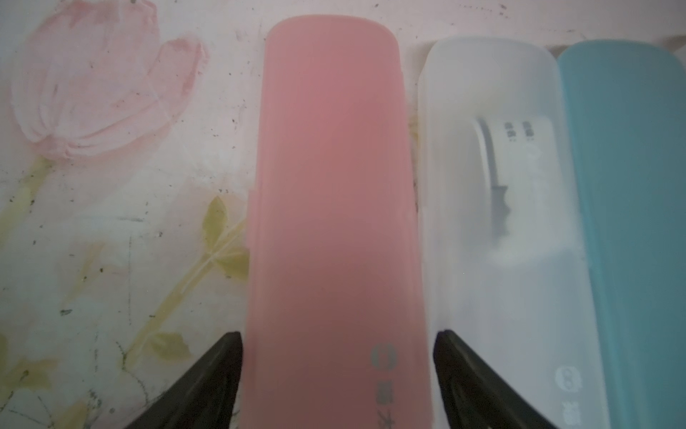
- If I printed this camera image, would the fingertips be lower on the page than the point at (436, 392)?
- No.
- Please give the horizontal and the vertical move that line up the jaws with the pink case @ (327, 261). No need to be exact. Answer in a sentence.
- Lining the jaws up with the pink case @ (327, 261) requires a translation of 5 mm to the left and 18 mm up.
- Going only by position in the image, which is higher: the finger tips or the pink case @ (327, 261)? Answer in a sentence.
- The pink case @ (327, 261) is higher in the image.
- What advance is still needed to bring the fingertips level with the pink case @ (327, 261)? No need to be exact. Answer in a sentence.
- The along-axis distance from the fingertips to the pink case @ (327, 261) works out to 27 mm.
